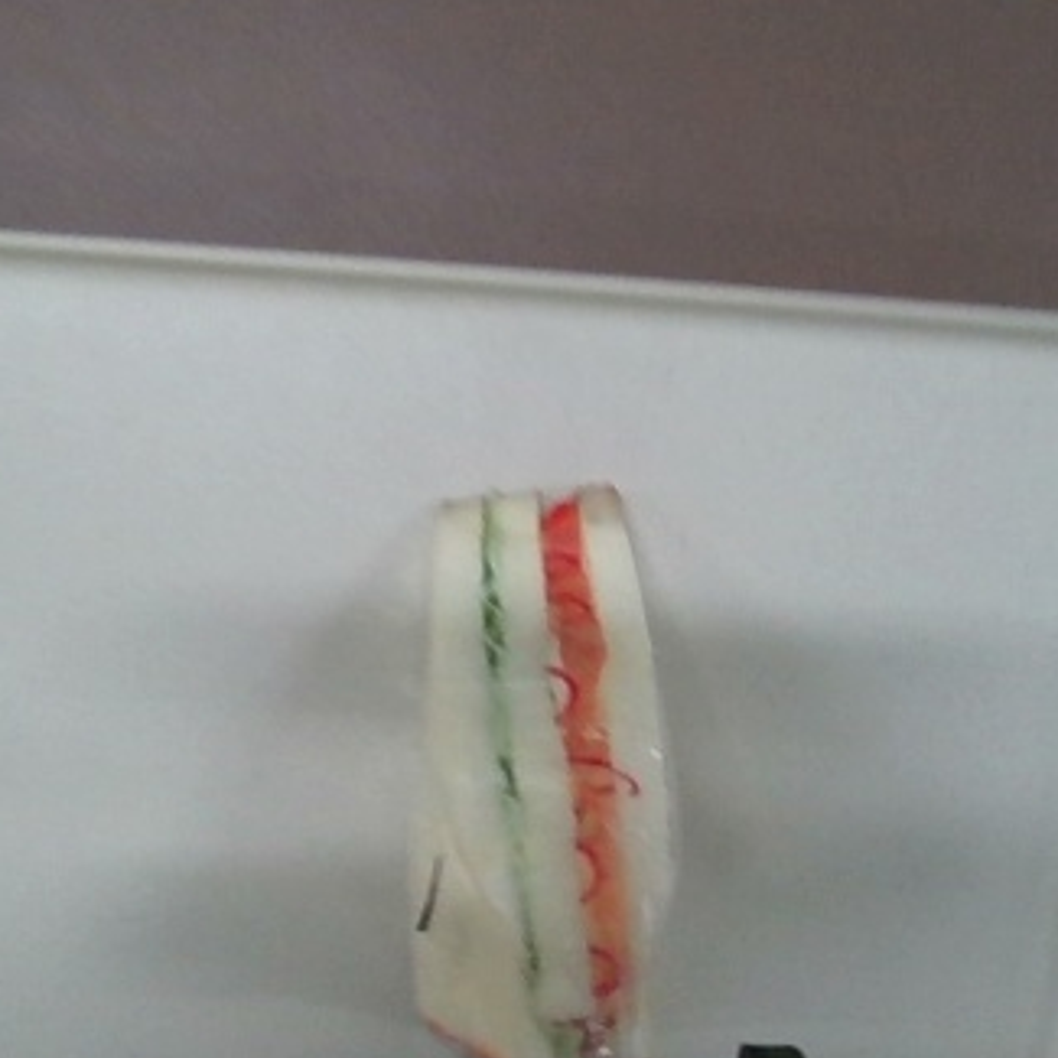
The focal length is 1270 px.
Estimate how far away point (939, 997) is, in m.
0.365
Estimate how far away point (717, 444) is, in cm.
32.7
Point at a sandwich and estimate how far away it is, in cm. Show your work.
Position in the image: (538, 828)
Opposite edges: (418, 805), (672, 805)
Size in the image = 672 - 418 = 254 px
Real size ≈ 6.0 cm
Depth = focal length × real size / size in the image = 1270 × 6.0 / 254 = 30.0 cm
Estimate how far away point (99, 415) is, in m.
0.319
